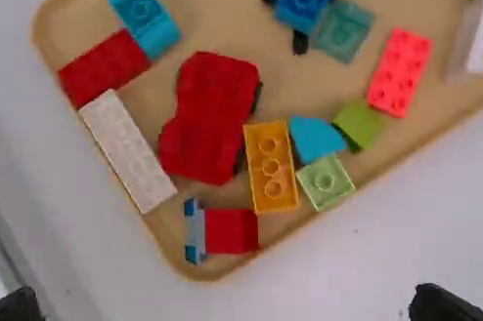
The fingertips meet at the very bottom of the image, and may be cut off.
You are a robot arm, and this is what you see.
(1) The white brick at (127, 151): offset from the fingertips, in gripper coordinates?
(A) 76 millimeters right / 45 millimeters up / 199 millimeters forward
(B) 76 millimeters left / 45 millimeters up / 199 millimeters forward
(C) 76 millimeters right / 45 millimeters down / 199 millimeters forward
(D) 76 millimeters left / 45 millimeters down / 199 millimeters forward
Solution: (D) 76 millimeters left / 45 millimeters down / 199 millimeters forward
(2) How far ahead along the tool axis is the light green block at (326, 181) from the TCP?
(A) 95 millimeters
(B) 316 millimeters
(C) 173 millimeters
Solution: (C) 173 millimeters
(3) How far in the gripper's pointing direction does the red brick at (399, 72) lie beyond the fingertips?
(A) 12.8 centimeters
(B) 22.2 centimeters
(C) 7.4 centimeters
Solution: (B) 22.2 centimeters
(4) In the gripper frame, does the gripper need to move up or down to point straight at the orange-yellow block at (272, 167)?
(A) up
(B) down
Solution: (B) down
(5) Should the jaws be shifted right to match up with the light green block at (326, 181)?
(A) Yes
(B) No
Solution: (A) Yes
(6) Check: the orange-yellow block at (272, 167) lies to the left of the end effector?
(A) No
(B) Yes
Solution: (A) No
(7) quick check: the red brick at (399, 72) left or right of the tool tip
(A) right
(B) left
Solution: (A) right
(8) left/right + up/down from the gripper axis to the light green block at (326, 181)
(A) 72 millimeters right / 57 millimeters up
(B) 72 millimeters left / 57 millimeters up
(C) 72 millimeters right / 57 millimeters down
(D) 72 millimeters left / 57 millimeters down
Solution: (C) 72 millimeters right / 57 millimeters down
